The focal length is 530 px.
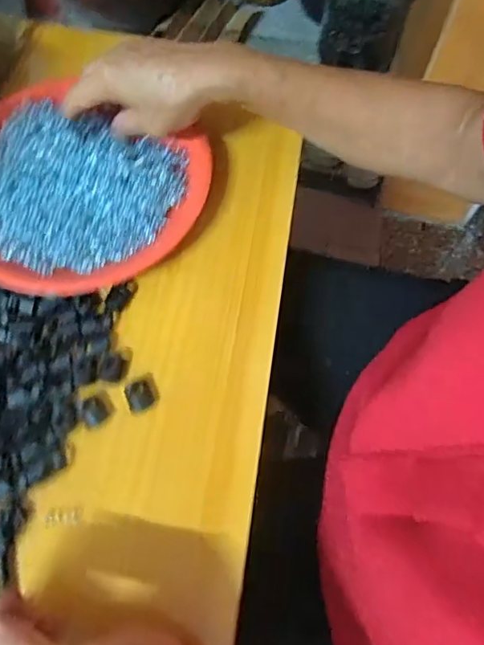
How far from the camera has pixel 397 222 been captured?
0.975m

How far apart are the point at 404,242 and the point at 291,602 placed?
682 mm

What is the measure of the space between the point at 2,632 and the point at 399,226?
0.876 meters

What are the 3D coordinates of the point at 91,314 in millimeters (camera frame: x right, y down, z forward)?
(-102, -12, 378)

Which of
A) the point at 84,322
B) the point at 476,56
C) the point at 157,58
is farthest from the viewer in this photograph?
the point at 476,56

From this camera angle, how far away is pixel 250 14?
110.8 centimetres

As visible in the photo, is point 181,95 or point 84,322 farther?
point 84,322

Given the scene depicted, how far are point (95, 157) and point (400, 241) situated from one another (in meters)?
0.732

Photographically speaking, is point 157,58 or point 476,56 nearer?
point 157,58

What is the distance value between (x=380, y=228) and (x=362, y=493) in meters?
0.740

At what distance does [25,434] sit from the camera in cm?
35.0

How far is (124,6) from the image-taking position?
0.976 meters

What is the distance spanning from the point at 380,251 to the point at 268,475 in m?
0.605

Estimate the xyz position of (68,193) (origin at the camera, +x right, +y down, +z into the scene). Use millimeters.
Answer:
(-126, -100, 383)

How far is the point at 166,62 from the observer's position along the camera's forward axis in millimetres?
332

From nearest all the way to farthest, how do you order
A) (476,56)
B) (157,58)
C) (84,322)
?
(157,58) → (84,322) → (476,56)

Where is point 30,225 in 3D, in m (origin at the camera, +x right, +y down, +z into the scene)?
(-0.149, -0.075, 0.378)

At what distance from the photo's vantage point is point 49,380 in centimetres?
36.2

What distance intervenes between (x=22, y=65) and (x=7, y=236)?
0.207m

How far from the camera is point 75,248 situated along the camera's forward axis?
0.376 meters

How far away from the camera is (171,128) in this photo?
36.7cm

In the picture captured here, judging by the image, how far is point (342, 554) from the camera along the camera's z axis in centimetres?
36.6
